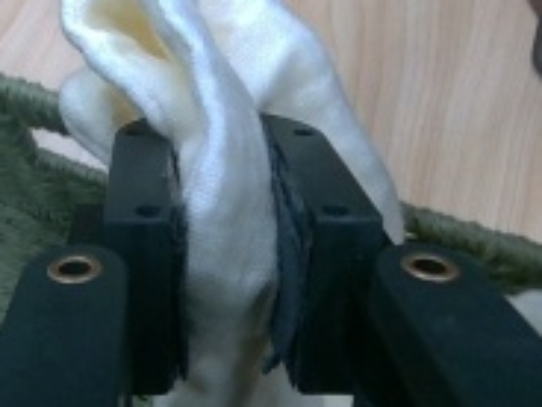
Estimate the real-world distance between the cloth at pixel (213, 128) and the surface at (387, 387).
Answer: distance from the cloth at pixel (213, 128) to the surface at (387, 387) is roughly 4.2 cm
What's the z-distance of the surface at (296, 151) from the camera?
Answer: The distance between the lens and the surface at (296, 151) is 9.8 cm.
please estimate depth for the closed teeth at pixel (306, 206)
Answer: This photo doesn't show any closed teeth.
